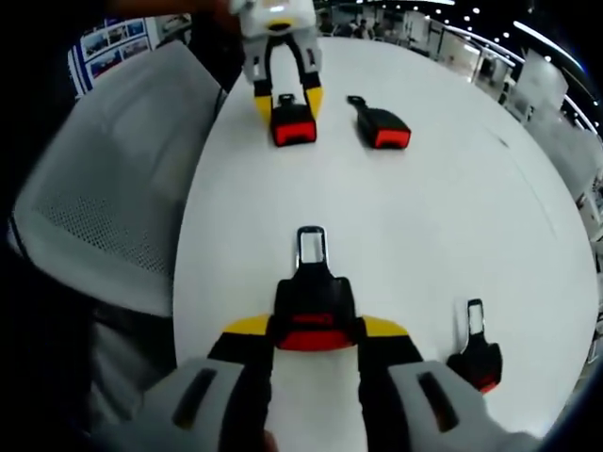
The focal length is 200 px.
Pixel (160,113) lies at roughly 17.2 cm from the camera.
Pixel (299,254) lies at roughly 14.4 cm from the camera.
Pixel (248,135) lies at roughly 23.2 cm from the camera.
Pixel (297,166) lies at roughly 19.7 cm from the camera.
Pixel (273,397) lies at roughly 9.8 cm from the camera.
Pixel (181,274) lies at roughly 14.3 cm from the camera.
